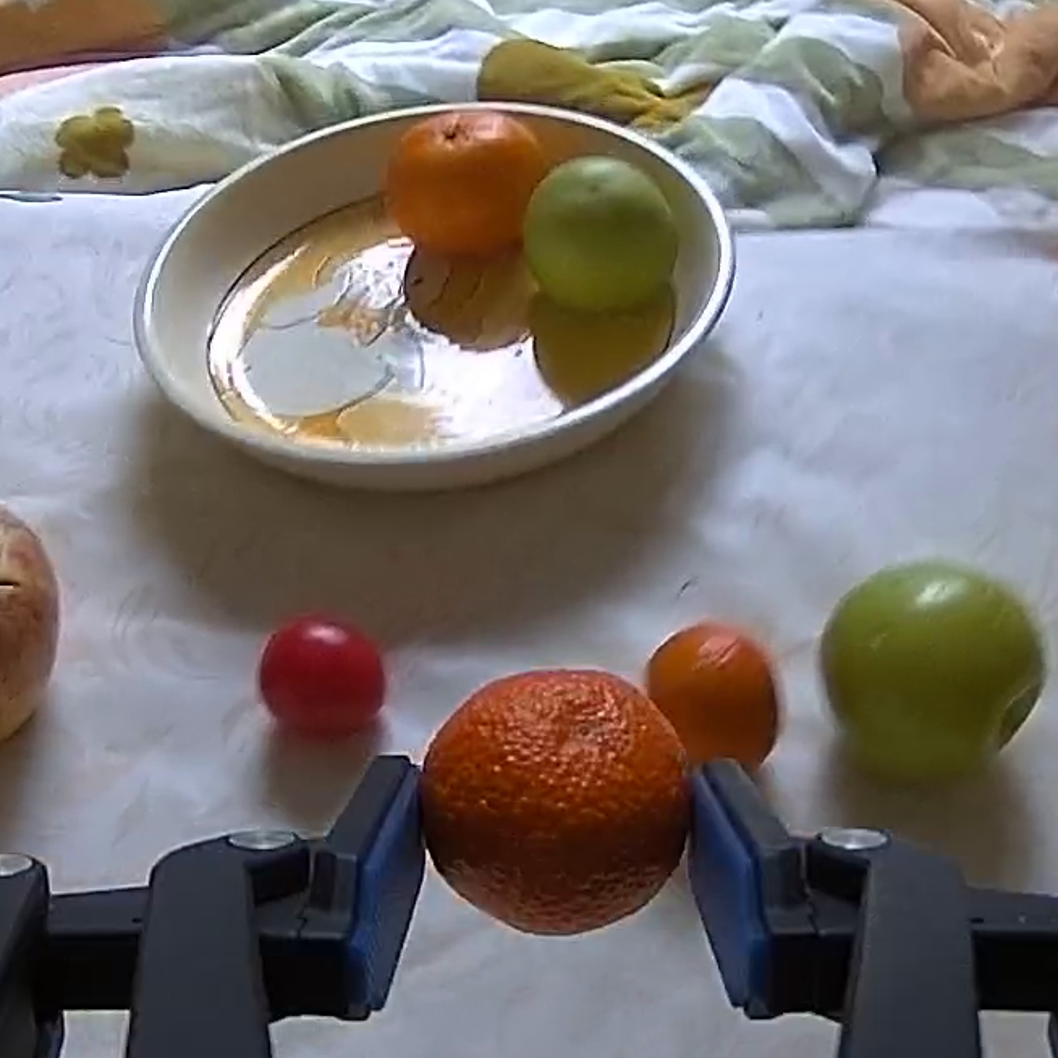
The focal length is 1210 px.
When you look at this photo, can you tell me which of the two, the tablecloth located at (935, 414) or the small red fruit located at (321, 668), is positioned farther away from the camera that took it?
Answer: the tablecloth
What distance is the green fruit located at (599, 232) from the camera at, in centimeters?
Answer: 37.0 centimeters
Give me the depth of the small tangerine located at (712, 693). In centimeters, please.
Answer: 27.0 centimeters
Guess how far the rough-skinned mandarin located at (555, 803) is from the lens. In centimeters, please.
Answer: 12.7 centimeters
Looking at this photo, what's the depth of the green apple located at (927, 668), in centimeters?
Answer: 25.5 centimeters
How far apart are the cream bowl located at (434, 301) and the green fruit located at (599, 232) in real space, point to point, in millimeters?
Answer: 70 millimeters
